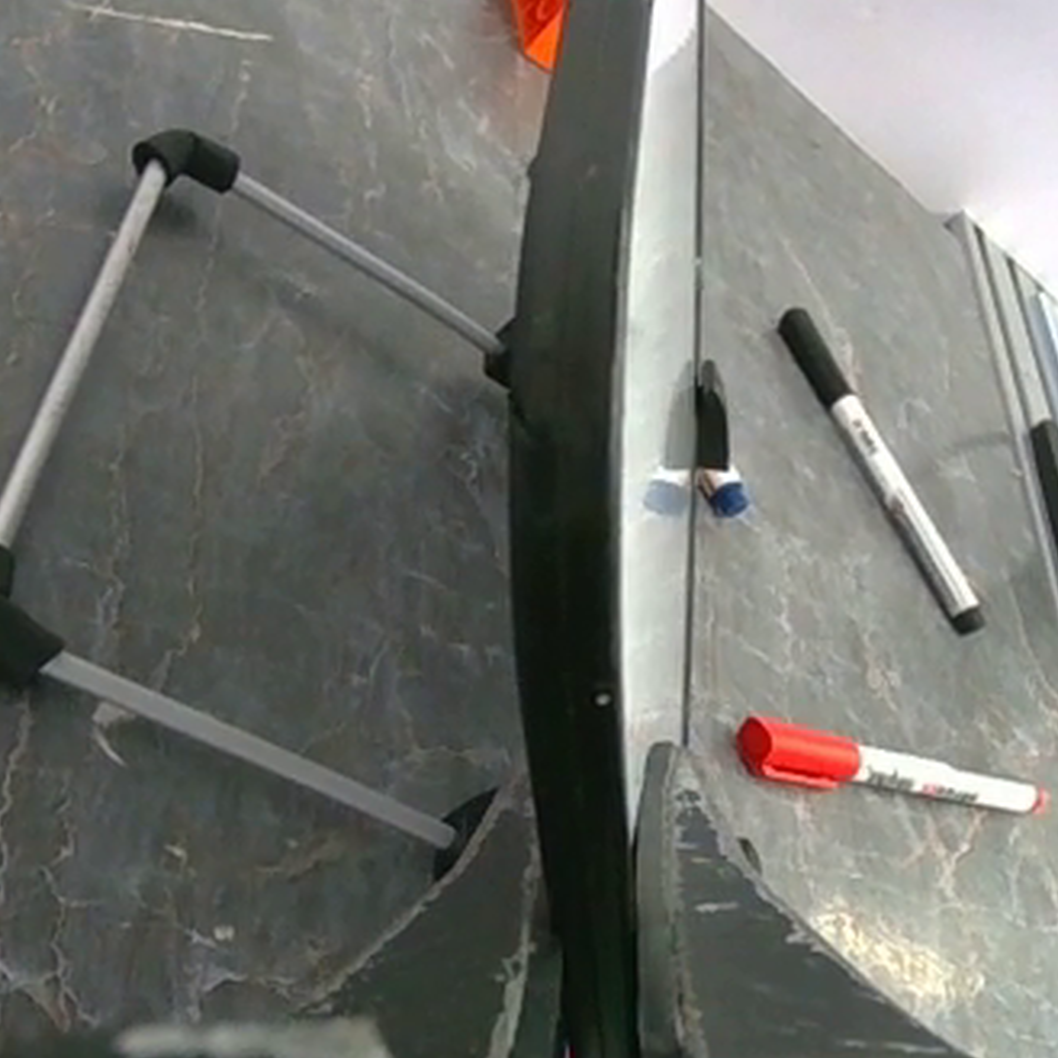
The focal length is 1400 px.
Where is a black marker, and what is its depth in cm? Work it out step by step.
Pixel: (805, 339)
Endpoints: (789, 314), (977, 632)
Span in pixels = sqrt((977 - 789)^2 + (632 - 314)^2) = 369 px
True span: about 14.1 cm
Distance = focal length * true span / span in pixels = 1400 * 14.1 / 369 = 53.5 cm
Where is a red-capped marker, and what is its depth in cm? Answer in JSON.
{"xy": [805, 757], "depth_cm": 36.6}
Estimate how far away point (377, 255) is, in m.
0.38
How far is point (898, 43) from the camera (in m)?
0.77
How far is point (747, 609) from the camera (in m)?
0.41
